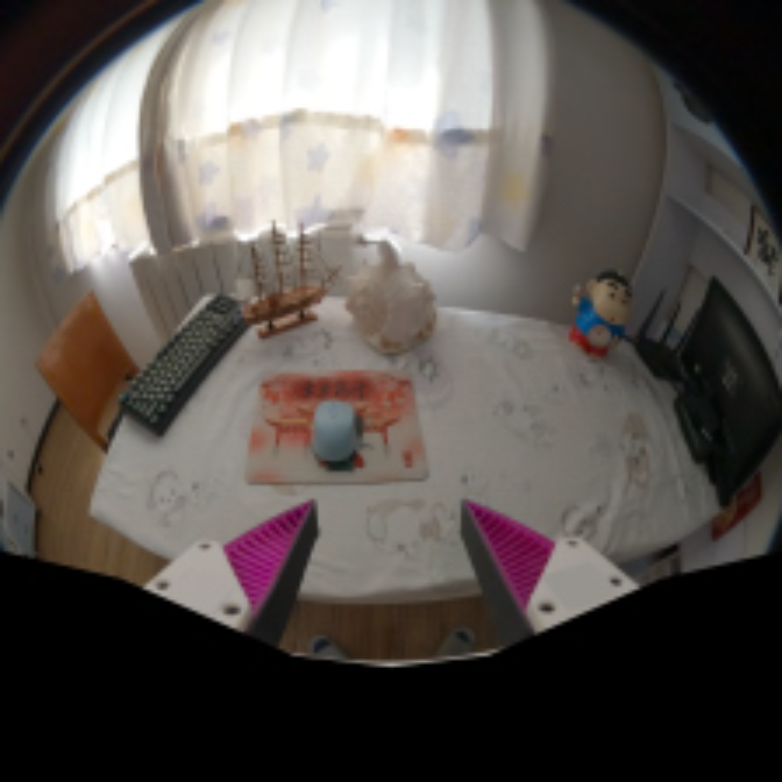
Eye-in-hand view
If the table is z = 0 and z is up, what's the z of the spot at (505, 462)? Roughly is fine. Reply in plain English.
Its height is 0 in.
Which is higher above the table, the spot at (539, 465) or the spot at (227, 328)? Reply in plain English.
It's the spot at (227, 328).
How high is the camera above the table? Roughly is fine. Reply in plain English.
The camera is at 15 in.
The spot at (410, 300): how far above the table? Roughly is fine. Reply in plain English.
Its height is 4 in.
